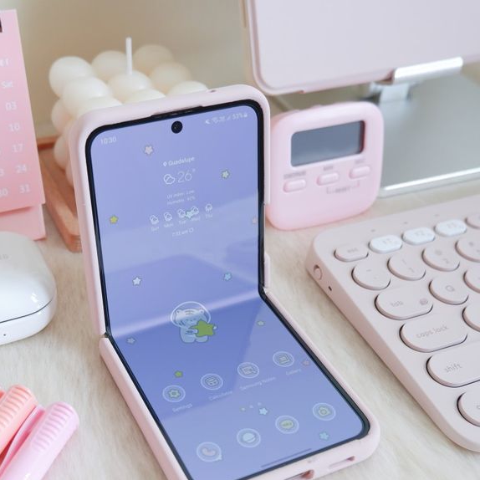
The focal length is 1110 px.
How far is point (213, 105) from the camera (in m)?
0.408
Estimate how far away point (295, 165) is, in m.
0.481
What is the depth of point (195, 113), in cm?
40.7
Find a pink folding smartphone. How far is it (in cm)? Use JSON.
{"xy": [204, 303], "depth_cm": 43.6}
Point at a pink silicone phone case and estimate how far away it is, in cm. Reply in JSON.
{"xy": [116, 366], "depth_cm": 41.2}
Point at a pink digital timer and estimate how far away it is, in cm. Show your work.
Pixel: (324, 164)
Endpoints: (277, 227), (369, 104)
Size in pixels = sqrt((369 - 277)^2 + (227 - 104)^2) = 154 px
Actual size: about 6.7 cm
Depth = focal length * actual size / size in pixels = 1110 * 6.7 / 154 = 48.3 cm
